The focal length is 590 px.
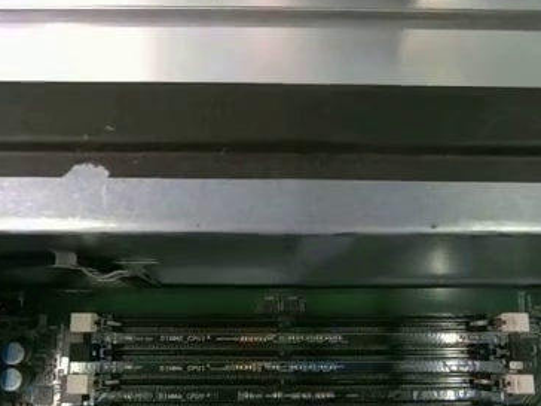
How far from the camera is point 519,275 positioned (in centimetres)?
20.4

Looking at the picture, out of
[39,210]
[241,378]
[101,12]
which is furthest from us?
[101,12]

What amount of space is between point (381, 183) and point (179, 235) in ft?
0.085

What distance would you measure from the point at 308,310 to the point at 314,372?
2.3cm

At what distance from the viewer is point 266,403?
21.0 cm

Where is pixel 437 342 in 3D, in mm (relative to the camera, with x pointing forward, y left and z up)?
(219, -62, -52)

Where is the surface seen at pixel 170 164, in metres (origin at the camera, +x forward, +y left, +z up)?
(0.072, 0.012, 0.005)

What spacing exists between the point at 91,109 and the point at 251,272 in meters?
0.129

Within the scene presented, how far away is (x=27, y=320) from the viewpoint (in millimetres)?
212

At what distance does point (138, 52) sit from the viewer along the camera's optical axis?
25.3 cm

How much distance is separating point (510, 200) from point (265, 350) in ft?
0.503

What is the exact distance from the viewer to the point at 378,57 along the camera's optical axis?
0.873 feet

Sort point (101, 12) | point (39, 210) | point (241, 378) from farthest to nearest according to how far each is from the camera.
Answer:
point (101, 12), point (241, 378), point (39, 210)

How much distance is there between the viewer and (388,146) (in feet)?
0.243

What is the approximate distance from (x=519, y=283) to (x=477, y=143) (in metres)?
0.160

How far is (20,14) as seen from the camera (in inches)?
9.91

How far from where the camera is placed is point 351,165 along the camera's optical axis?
0.243ft

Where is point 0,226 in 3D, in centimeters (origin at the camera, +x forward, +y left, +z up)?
(7.0, 3.3, -0.3)

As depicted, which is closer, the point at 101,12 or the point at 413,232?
the point at 413,232

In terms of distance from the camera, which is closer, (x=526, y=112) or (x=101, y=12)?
(x=526, y=112)

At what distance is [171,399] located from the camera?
0.682 ft

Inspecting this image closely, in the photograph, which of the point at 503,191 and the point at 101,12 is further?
the point at 101,12
